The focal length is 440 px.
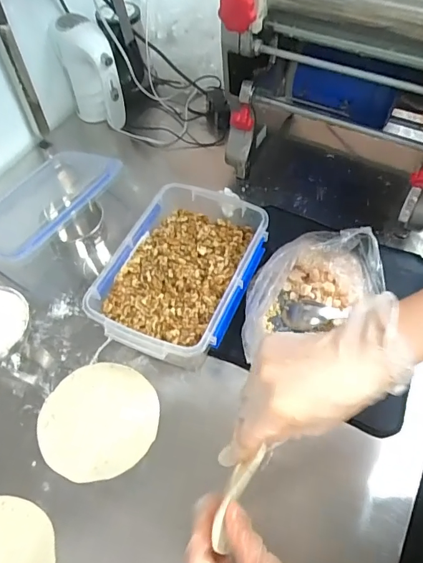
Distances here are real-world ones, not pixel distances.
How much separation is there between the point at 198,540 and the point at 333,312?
0.353 metres

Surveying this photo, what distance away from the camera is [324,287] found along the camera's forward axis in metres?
0.617

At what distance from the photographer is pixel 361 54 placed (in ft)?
1.792

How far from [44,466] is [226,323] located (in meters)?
0.276

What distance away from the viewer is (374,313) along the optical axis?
333 mm

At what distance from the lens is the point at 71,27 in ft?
2.468

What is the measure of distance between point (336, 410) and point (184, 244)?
1.259 ft

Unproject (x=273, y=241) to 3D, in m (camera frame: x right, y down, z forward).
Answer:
(0.110, -0.070, 0.776)

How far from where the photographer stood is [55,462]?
51.7 centimetres

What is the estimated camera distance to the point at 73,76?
2.627ft

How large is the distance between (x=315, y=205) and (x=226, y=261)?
0.756 ft

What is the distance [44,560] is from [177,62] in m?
0.867

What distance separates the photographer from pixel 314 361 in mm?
319

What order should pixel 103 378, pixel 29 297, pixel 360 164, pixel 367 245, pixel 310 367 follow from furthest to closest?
pixel 360 164, pixel 29 297, pixel 367 245, pixel 103 378, pixel 310 367

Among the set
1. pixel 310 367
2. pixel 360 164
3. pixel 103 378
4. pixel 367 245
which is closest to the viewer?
pixel 310 367

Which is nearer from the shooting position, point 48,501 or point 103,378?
point 48,501

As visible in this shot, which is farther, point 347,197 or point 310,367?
point 347,197

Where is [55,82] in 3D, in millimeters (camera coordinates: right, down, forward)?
(-340, -434, 950)

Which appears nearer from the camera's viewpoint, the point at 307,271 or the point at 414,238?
the point at 307,271

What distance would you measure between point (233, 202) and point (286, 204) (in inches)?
5.52

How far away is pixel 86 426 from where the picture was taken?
545 millimetres

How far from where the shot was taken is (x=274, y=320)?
616 millimetres

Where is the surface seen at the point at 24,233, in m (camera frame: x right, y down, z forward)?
(-0.324, -0.084, 0.757)
